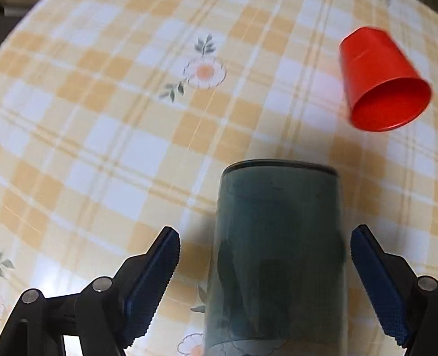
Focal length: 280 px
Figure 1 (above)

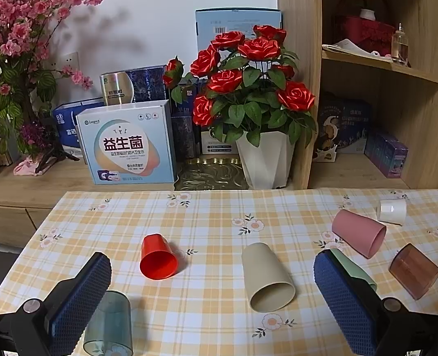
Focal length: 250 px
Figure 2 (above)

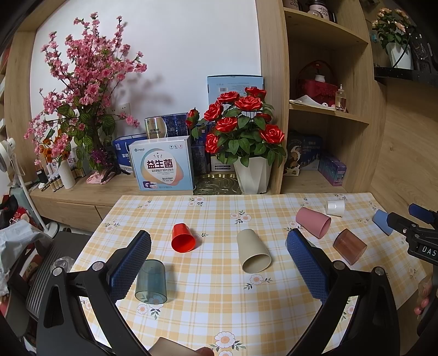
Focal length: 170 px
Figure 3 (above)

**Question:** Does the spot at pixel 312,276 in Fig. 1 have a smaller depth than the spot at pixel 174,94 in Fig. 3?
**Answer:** Yes

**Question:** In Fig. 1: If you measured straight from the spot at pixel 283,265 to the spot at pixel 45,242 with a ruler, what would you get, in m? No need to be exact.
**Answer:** 0.15 meters

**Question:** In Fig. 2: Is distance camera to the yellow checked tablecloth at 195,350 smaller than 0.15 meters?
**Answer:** No

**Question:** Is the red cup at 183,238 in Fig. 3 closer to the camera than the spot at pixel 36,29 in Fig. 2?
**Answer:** Yes

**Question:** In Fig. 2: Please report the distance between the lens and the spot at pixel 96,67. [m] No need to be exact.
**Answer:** 0.84 meters

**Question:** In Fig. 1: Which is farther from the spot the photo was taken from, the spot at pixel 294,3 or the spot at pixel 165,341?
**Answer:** The spot at pixel 294,3

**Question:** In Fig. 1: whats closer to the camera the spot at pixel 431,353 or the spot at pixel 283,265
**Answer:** The spot at pixel 431,353

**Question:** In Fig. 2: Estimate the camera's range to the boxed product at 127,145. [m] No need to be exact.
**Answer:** 0.68 meters

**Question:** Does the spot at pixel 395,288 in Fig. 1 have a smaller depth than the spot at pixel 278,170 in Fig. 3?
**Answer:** Yes

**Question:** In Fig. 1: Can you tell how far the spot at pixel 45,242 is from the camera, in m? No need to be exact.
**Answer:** 0.15 meters

